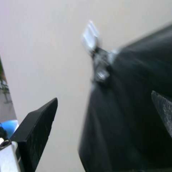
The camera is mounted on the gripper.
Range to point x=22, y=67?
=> 0.576m
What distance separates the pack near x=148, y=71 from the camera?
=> 0.163m
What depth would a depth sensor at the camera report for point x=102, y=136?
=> 0.224m
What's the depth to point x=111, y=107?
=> 0.209m
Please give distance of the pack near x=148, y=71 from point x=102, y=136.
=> 0.123m
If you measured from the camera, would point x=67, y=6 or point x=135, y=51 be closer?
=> point x=135, y=51
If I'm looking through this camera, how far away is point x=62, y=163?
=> 0.387m
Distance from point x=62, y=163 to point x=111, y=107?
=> 0.271m
